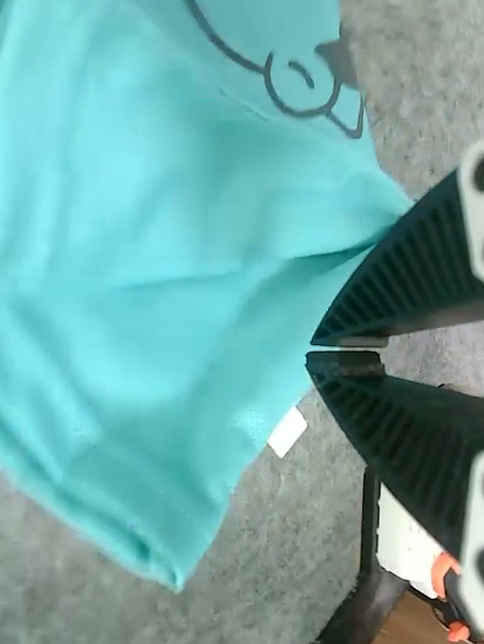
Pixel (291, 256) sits 18.1 cm from the camera.
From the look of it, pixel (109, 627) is 16.7 cm from the camera.
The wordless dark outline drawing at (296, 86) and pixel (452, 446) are 14.8 cm apart.
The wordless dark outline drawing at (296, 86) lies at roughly 18.1 cm from the camera.
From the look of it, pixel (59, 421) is 14.9 cm from the camera.
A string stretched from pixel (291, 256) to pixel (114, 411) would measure 8.4 cm.
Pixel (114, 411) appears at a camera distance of 16.0 cm.
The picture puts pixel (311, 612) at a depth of 23.1 cm.
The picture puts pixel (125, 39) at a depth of 14.5 cm.
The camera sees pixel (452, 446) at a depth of 8.2 cm.
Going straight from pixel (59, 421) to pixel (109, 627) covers 7.7 cm.
